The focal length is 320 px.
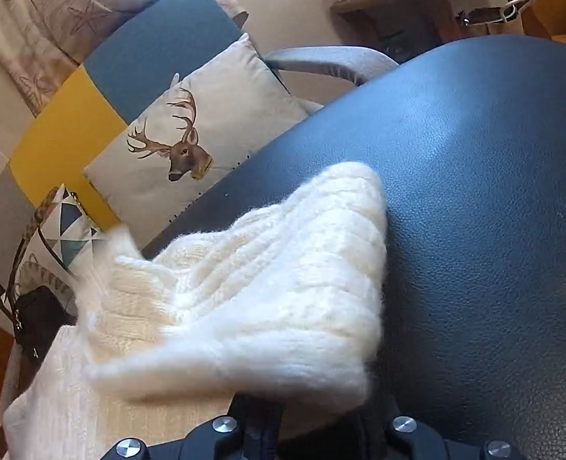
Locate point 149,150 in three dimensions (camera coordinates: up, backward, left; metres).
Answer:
(0.182, -0.654, 0.294)

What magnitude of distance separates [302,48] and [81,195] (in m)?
0.657

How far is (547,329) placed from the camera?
84 millimetres

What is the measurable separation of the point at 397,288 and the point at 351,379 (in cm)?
6.7

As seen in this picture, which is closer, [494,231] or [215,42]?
[494,231]

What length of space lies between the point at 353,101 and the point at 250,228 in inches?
7.40

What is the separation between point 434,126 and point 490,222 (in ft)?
0.330

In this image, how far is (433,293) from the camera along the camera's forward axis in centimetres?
12.4

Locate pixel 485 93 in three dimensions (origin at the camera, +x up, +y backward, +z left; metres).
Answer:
(0.113, -0.197, -0.151)

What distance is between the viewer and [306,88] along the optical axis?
3.389ft

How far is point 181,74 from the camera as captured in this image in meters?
0.709

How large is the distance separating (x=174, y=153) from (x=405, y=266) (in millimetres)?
620

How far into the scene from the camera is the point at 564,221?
104 millimetres

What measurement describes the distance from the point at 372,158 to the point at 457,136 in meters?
0.061

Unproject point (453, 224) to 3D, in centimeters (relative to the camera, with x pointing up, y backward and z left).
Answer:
(0.5, -14.1, -8.3)

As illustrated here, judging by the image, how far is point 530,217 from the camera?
117 mm

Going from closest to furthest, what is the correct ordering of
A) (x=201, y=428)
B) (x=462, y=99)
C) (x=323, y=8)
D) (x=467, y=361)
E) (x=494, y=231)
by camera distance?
(x=201, y=428), (x=467, y=361), (x=494, y=231), (x=462, y=99), (x=323, y=8)

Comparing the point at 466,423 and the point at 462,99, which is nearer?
the point at 466,423

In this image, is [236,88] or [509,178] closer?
[509,178]

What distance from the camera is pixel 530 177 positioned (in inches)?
5.10

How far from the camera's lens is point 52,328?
0.641m

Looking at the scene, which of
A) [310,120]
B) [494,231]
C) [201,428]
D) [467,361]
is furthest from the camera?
[310,120]

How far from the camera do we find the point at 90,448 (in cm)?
15.6
